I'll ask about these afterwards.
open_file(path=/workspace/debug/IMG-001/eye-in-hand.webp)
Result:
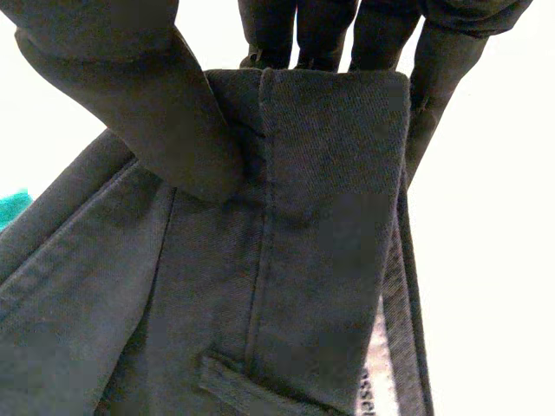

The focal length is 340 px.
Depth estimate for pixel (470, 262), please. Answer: 581 mm
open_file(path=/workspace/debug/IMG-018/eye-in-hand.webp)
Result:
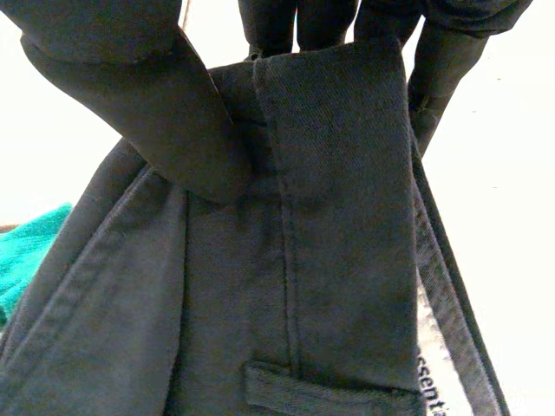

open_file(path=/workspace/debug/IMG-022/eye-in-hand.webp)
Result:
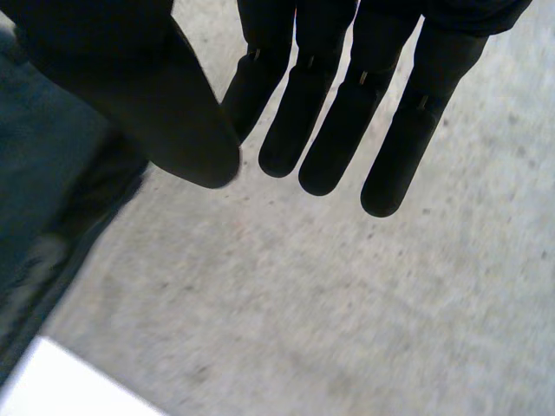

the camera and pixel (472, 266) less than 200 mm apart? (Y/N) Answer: N
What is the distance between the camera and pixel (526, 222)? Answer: 513 mm
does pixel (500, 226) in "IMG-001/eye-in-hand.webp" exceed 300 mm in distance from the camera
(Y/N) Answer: Y
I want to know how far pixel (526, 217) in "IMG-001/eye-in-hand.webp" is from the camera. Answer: 553 mm
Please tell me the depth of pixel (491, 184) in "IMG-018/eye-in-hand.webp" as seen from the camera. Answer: 583 mm
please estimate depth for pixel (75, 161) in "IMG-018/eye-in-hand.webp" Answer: 609 mm
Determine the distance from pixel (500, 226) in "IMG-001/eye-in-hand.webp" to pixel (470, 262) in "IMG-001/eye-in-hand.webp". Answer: 77 mm
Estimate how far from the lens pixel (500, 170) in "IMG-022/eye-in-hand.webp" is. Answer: 532 mm
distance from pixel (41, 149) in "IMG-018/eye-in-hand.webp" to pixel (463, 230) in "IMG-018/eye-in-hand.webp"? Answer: 760 mm
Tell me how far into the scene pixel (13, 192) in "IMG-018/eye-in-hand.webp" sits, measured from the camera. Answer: 590 mm
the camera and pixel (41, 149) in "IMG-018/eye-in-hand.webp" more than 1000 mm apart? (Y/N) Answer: N
